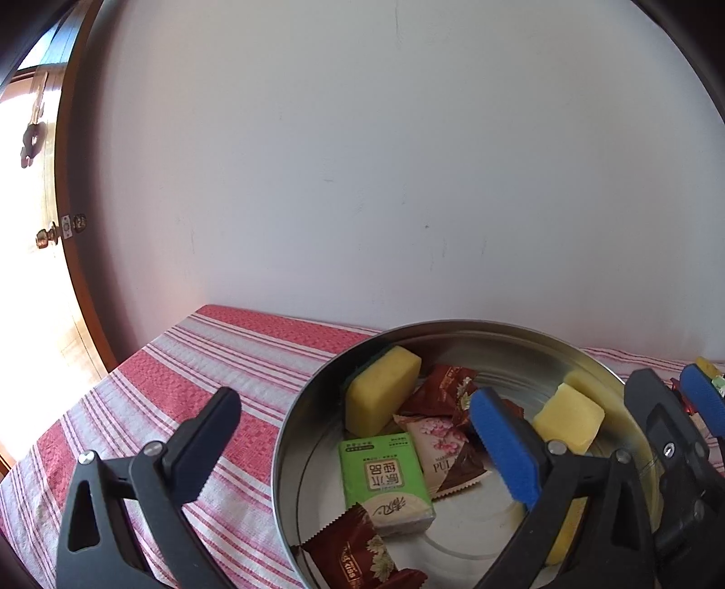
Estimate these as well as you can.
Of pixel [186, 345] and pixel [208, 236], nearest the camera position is pixel [186, 345].
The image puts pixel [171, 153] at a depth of 0.34 m.
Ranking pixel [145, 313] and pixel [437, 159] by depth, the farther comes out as pixel [145, 313].
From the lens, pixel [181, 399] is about 0.24 m away.
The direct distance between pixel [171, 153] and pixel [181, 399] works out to 0.40 m.
